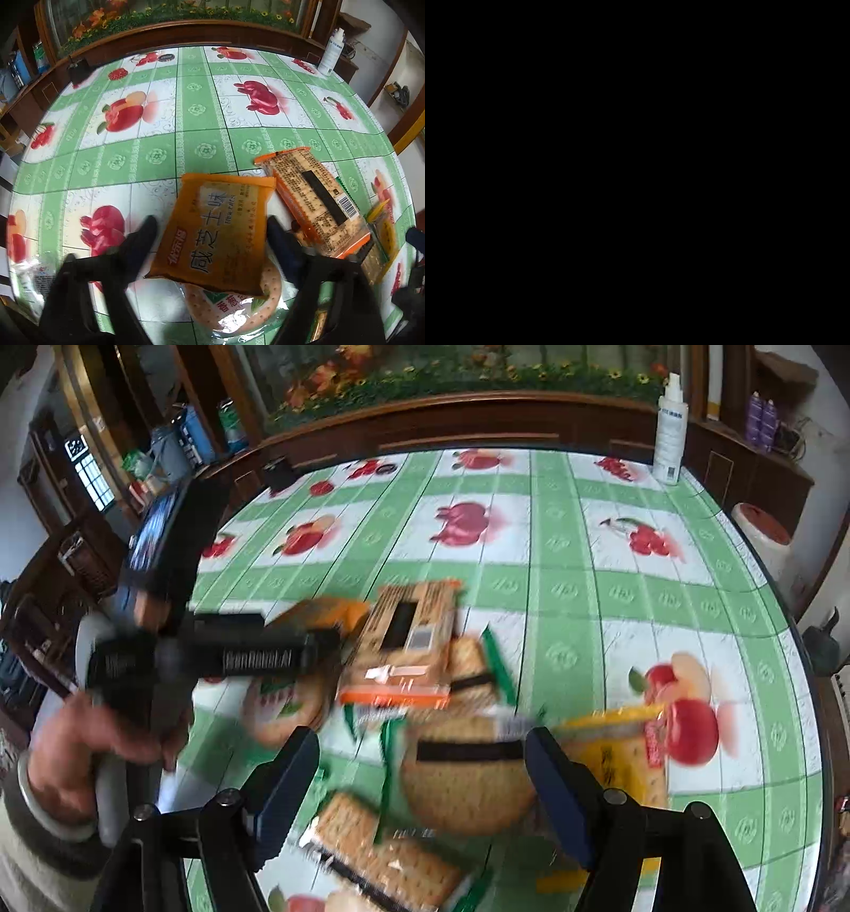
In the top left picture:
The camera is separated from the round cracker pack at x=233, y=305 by 9 cm.
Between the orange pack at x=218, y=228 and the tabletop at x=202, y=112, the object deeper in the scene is the tabletop.
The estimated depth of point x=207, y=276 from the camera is 8 cm.
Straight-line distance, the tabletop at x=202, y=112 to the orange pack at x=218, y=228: 15 cm.
